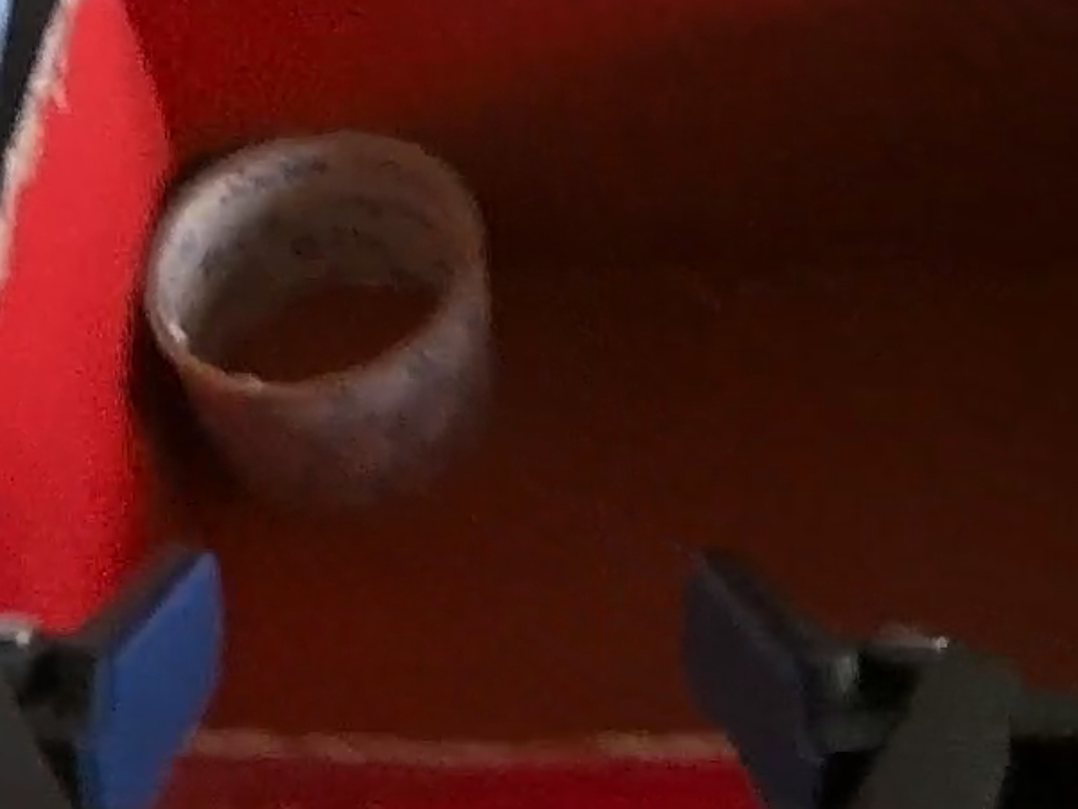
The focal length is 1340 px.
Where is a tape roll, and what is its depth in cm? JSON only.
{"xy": [318, 293], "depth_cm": 38.5}
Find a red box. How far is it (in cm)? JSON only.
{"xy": [856, 187], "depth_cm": 35.6}
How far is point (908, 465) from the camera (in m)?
0.333
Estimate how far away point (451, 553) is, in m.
0.329
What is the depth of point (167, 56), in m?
0.325
